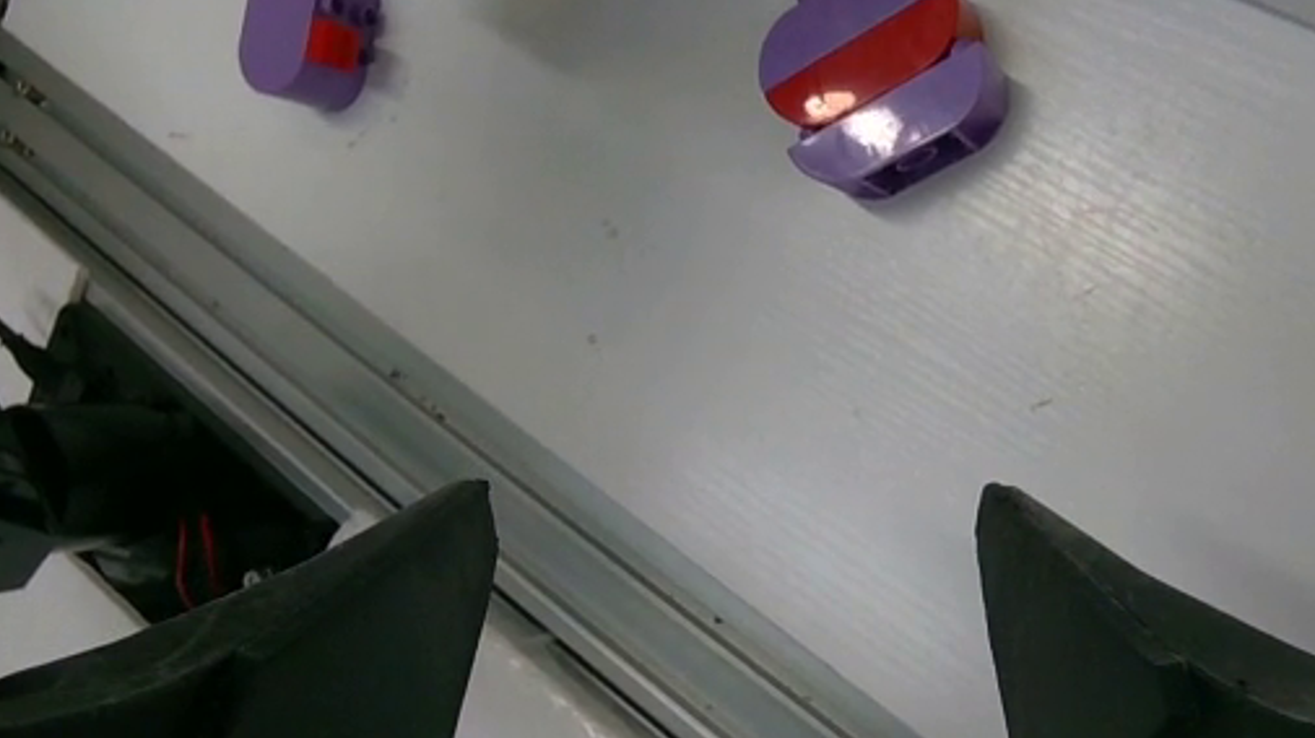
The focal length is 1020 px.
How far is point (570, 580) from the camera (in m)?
0.387
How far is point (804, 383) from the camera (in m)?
0.335
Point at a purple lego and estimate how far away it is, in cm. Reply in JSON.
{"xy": [313, 6], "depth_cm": 38.5}
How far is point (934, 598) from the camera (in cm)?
31.7
